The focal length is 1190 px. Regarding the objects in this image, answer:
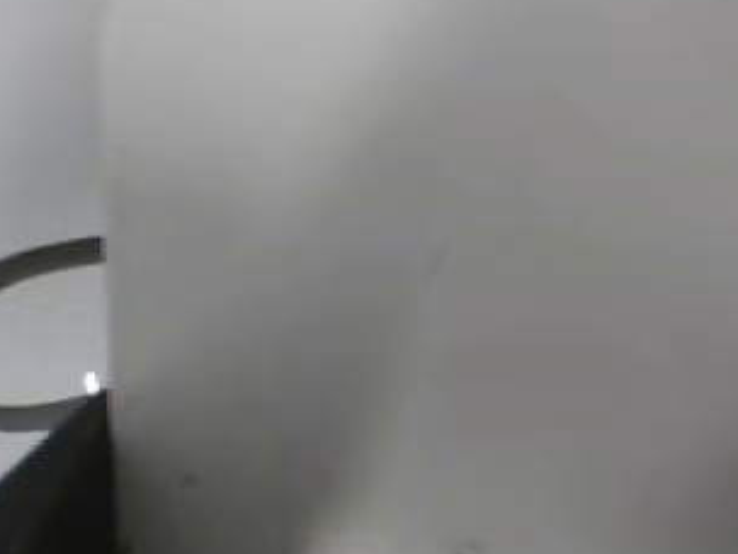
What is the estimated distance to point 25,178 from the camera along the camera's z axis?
0.164 meters

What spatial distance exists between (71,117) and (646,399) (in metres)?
0.092

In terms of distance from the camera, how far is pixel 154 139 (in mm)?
98

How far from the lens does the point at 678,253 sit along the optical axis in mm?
97

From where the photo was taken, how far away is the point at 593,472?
0.102 meters

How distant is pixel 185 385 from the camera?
0.103m

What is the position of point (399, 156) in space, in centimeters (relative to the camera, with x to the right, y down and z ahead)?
(0.2, -1.0, 9.6)

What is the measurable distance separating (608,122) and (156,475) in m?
0.049

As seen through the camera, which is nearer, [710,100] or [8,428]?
[710,100]

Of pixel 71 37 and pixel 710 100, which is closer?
pixel 710 100

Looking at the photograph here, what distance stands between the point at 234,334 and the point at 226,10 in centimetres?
2.7

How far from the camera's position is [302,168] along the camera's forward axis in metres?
0.097

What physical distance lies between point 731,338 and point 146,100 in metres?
0.052

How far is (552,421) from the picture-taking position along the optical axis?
0.101 m

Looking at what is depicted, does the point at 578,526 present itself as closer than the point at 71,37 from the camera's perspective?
Yes

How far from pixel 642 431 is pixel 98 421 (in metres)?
0.048

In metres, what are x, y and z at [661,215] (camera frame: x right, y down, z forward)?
(0.024, -0.005, 0.096)

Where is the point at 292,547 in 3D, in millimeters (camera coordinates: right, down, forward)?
(-7, 23, 106)

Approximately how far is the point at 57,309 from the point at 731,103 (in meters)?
0.107

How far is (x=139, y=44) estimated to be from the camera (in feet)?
0.316

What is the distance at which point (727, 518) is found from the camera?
10.3 cm
